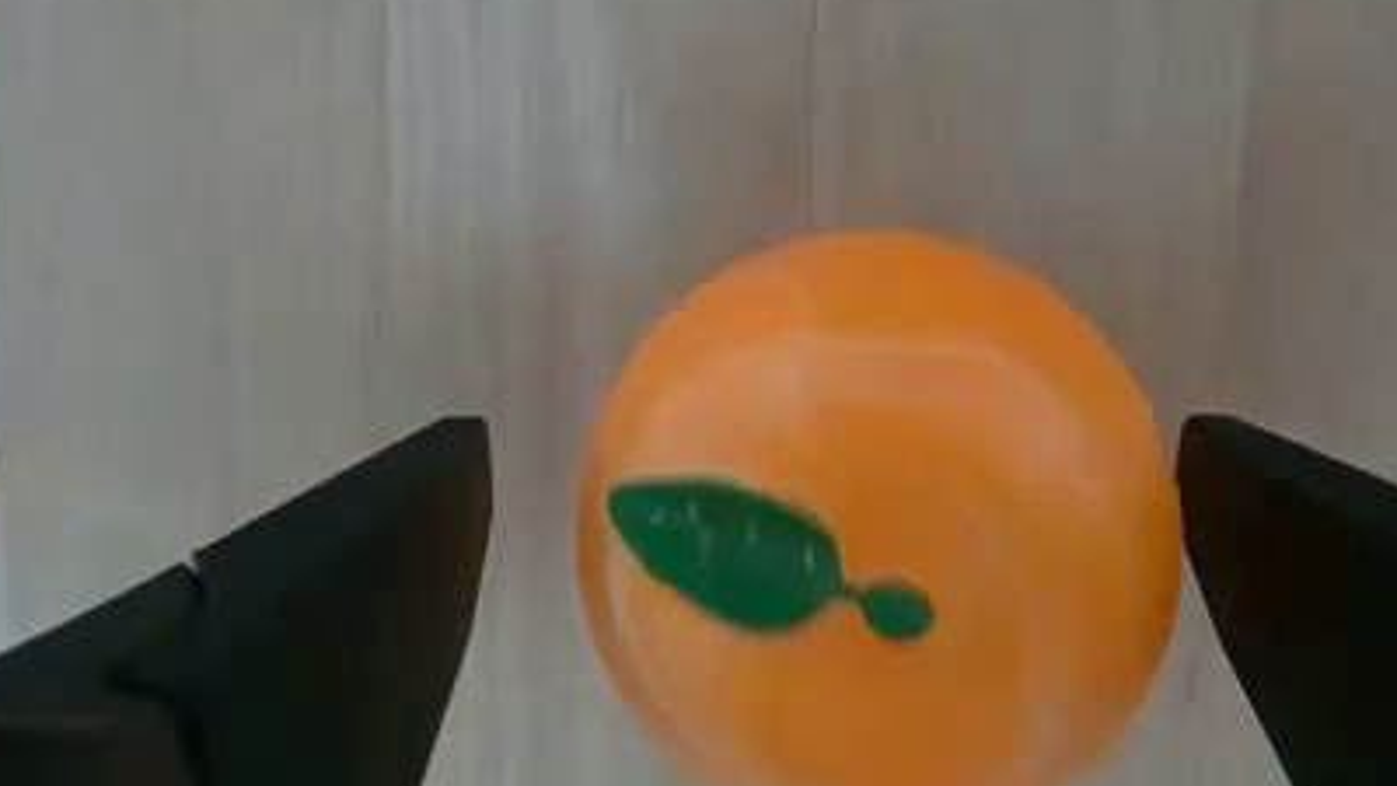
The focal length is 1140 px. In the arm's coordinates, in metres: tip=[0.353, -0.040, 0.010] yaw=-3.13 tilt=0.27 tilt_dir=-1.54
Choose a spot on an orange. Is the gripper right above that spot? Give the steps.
Orange: pixel (885, 567)
Spot straight below the gripper: (847, 476)
Gap right in the image ≈ 0.001 m
Gap up in the image ≈ -0.001 m
Image right, in the arm's axes = (cos(yaw), sin(yaw)) = (cos(-3.13), sin(-3.13)) = (-1.000, -0.012)
Image up, in the arm's axes = (-sin(yaw), cos(yaw)) = (0.012, -1.000)
Move = gap right × image right + gap up × image up = 0.001 × (-1.000, -0.012) + (-0.001) × (0.012, -1.000) = (-0.001, 0.001) m
Goal = tip + move = (0.353, -0.040) + (-0.001, 0.001) = (0.352, -0.039) m
Length of the move = √((-0.001)² + 0.001²) = 0.001 m
Lined up (within 0.02 m)? 0.001 < 0.02, so yes
